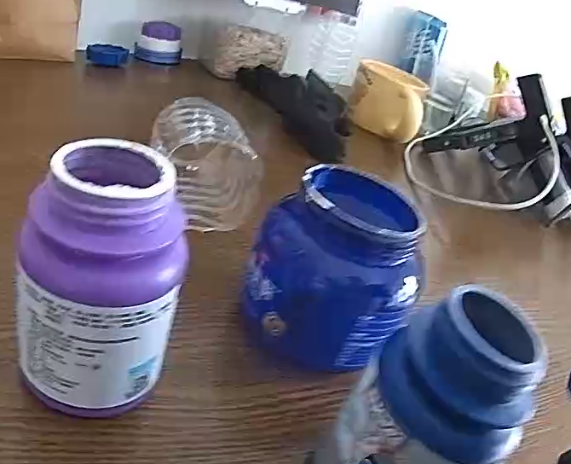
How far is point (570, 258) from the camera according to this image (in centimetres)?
55.7

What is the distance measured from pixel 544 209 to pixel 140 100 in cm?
50.4

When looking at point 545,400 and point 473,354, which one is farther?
point 545,400

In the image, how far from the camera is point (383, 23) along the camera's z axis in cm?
81.1

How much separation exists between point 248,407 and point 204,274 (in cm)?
9.7

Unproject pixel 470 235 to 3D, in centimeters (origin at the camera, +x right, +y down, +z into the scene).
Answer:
(18.0, -0.1, 48.9)

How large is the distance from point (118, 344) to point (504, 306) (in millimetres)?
139

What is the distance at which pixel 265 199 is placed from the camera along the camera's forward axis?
1.345 feet

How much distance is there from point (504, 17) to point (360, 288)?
87.9 centimetres

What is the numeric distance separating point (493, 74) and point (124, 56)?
69.1cm

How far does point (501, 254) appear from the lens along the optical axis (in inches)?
18.93

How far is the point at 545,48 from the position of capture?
961 mm

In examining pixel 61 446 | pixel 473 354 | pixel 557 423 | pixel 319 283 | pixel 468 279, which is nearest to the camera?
pixel 473 354

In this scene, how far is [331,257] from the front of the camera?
0.24 metres

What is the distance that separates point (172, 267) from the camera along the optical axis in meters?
0.18

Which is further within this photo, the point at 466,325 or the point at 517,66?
the point at 517,66

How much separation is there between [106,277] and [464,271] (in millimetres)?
333

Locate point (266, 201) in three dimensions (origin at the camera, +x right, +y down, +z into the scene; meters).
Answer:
(-0.014, -0.023, 0.408)

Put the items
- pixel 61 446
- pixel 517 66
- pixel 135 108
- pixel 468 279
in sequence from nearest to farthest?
1. pixel 61 446
2. pixel 468 279
3. pixel 135 108
4. pixel 517 66

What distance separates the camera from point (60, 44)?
1.901 feet

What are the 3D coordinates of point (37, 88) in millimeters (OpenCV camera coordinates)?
(-249, -159, 493)

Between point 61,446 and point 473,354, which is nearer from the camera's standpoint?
point 473,354

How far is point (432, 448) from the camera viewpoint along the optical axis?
0.504ft
